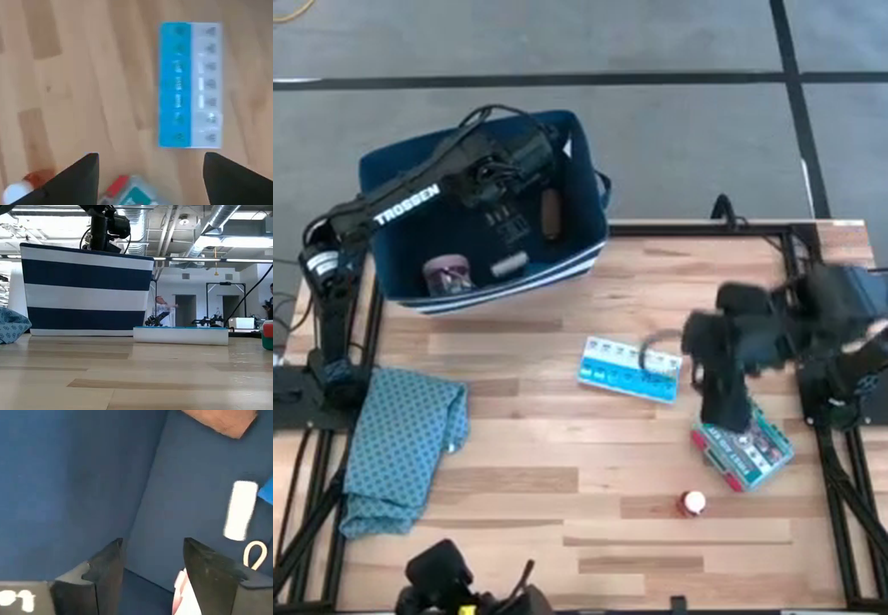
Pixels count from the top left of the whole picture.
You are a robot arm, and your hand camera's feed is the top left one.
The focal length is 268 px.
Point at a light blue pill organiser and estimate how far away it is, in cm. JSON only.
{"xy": [188, 83], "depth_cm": 38.7}
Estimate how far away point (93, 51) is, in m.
0.42
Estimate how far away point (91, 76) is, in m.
0.42
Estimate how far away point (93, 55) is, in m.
0.42
